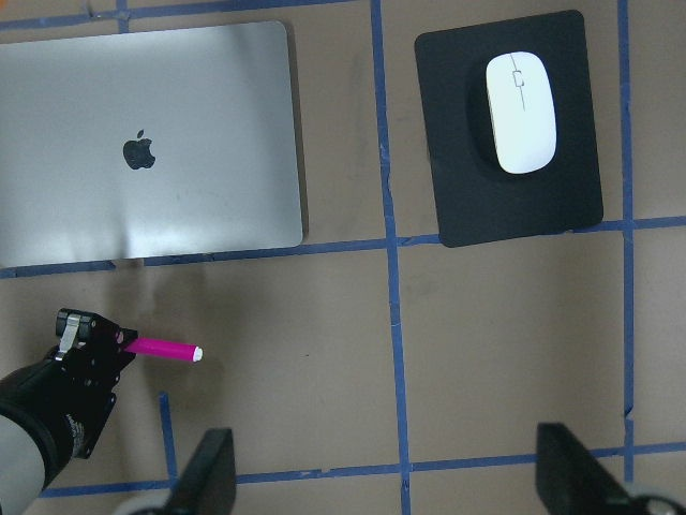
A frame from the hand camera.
Query: Let's figure out how wide the mouse at <518, 83> is.
(A) 60 mm
(B) 28 mm
Result: (A) 60 mm
Query: How far off is the mouse at <518, 83> from whoever took this picture?
(A) 1282 mm
(B) 276 mm
(C) 461 mm
(D) 769 mm
Result: (C) 461 mm
Query: What's the biggest dimension of the mouse at <518, 83>?
(A) 29 mm
(B) 57 mm
(C) 218 mm
(D) 111 mm
Result: (D) 111 mm
